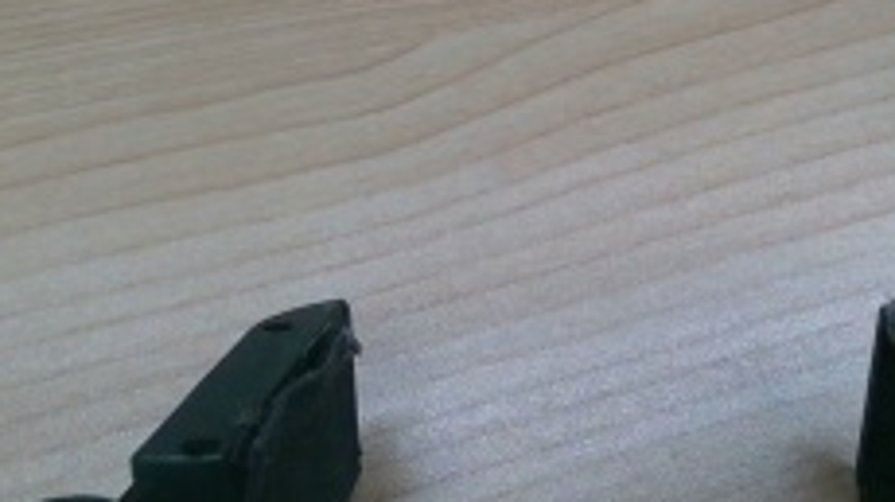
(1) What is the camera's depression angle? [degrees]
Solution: 57 deg.
